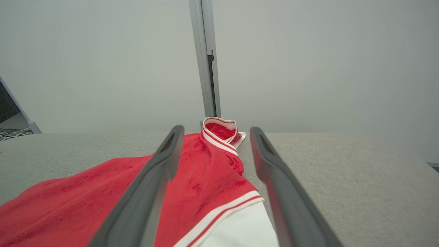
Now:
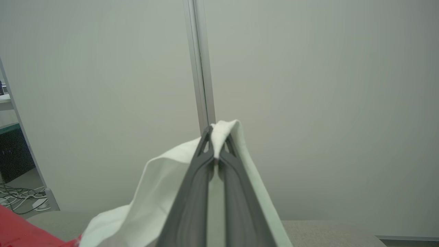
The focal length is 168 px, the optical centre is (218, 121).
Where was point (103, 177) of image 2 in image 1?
[86, 102]
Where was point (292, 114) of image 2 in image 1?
[317, 13]
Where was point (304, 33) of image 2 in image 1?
out of view
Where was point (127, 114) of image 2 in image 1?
[103, 16]
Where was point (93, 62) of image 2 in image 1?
out of view
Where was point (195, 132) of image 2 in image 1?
[190, 41]
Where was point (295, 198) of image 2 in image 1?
[302, 125]
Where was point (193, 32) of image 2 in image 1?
out of view
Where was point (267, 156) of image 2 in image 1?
[276, 73]
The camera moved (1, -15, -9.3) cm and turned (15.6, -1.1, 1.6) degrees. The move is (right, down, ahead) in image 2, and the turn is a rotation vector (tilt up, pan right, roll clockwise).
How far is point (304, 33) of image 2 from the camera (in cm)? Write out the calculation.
In image 1: out of view, so can't triangulate
Depth ≈ 54.5 cm
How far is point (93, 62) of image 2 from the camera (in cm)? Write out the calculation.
In image 1: out of view, so can't triangulate
Depth ≈ 69.6 cm
